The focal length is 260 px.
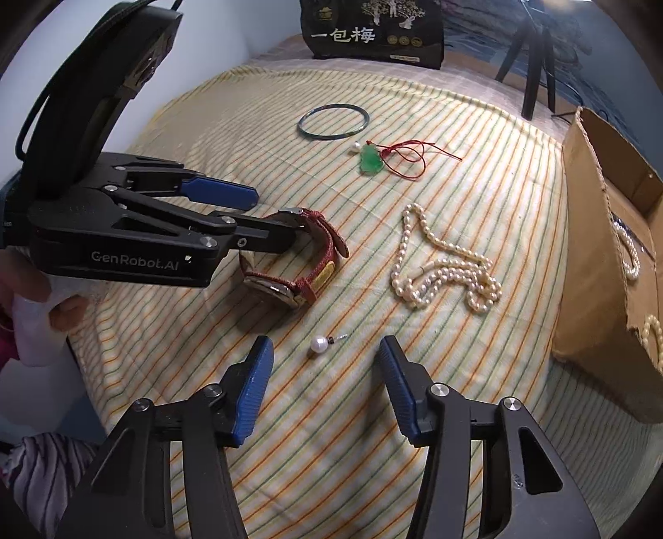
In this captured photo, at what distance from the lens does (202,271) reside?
0.086 metres

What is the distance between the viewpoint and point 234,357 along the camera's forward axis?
13.3 cm

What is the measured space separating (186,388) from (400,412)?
125 mm

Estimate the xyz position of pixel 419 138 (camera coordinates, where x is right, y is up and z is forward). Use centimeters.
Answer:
(8.1, 11.8, 18.7)

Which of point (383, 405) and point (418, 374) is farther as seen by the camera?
point (383, 405)

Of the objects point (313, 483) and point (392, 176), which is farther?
point (392, 176)

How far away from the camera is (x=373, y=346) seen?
12.4cm

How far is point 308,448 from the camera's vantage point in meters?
0.106

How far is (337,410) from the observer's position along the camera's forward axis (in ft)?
0.371

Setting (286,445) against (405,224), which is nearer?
(286,445)

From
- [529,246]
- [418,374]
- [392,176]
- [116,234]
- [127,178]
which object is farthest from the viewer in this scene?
[392,176]

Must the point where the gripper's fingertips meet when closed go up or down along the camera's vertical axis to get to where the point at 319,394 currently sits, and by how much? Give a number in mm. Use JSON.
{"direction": "down", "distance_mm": 23}

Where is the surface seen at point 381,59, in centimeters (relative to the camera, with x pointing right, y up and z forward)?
(8.9, 35.2, 29.9)

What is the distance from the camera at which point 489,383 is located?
0.103m

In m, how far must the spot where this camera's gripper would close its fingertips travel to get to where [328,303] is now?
0.023

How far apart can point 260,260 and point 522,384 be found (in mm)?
173

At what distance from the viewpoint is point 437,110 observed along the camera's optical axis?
20.5 centimetres

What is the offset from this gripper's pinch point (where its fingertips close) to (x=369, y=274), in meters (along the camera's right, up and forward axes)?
(0.023, 0.037, 0.012)

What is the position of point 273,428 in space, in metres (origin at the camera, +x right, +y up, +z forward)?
(-0.027, -0.079, 0.113)

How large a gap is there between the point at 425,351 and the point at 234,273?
0.123 m

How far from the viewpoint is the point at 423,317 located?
12.5 cm

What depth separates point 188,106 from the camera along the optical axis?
0.313 m

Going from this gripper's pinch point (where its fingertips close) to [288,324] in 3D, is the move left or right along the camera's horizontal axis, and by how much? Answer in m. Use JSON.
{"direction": "left", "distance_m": 0.022}

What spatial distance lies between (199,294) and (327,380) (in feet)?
0.331

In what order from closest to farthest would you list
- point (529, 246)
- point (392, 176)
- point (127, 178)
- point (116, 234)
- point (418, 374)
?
point (116, 234), point (418, 374), point (127, 178), point (529, 246), point (392, 176)

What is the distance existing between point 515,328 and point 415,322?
6.1 cm
